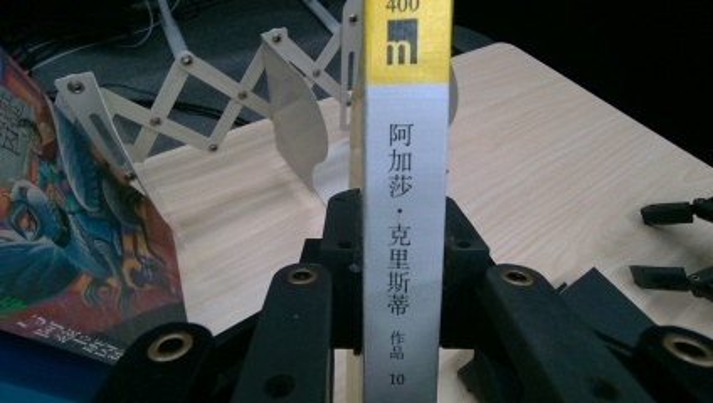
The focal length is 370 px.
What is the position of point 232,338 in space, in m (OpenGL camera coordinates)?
(-0.023, -0.025, -0.068)

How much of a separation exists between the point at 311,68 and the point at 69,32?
194.6cm

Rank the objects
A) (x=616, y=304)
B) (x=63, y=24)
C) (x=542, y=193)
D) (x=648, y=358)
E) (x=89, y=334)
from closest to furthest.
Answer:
(x=648, y=358), (x=89, y=334), (x=616, y=304), (x=542, y=193), (x=63, y=24)

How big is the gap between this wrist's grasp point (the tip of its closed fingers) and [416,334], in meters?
0.043

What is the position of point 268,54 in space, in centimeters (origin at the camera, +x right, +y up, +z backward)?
(-7.3, 12.3, -30.3)

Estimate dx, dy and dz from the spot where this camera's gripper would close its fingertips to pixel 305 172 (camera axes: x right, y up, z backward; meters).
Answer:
(-0.059, 0.036, -0.245)

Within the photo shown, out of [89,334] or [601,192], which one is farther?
[601,192]

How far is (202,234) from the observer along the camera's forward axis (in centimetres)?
35.5

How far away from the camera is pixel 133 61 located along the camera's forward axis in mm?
1581

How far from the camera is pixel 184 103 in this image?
143.2 cm

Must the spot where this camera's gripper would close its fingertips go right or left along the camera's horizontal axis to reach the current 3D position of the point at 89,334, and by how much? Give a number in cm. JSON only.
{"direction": "left", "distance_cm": 14.1}

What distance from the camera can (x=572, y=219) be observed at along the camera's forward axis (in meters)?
0.398

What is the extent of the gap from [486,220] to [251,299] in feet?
0.817

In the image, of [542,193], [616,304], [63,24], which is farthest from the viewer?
[63,24]

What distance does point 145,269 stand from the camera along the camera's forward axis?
0.275 meters

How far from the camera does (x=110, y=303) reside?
208mm

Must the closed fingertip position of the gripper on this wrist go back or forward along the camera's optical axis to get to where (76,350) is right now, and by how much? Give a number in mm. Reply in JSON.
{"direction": "forward", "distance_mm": 65}

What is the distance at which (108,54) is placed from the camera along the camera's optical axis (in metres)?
1.603

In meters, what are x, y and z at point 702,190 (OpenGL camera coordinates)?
(0.420, 0.013, -0.439)

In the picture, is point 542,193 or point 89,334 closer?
point 89,334

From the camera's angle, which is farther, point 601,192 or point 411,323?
point 601,192

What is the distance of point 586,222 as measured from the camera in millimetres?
396

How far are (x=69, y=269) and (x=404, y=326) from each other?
19.6cm

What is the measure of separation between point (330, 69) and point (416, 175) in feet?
5.374

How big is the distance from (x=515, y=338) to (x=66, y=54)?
2.101 m

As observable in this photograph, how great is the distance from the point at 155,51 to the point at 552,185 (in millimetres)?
1789

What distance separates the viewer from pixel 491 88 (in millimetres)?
542
